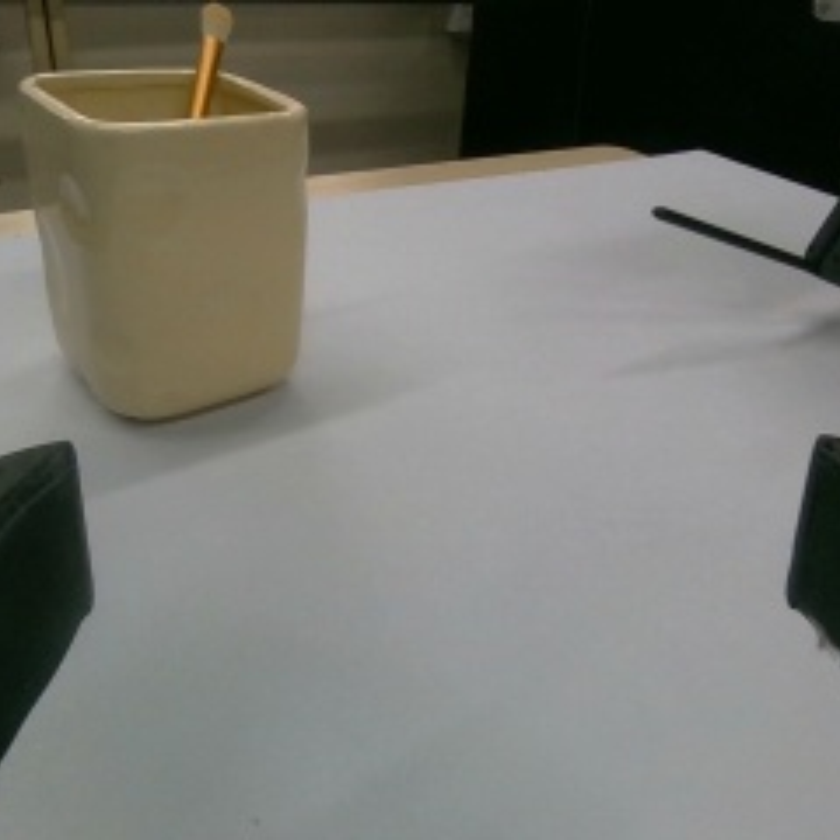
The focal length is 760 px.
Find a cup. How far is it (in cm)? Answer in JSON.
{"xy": [169, 194], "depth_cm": 23.8}
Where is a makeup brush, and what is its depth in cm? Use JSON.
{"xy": [208, 75], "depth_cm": 29.5}
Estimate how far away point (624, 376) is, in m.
0.348
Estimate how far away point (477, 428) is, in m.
0.303
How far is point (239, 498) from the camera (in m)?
0.258
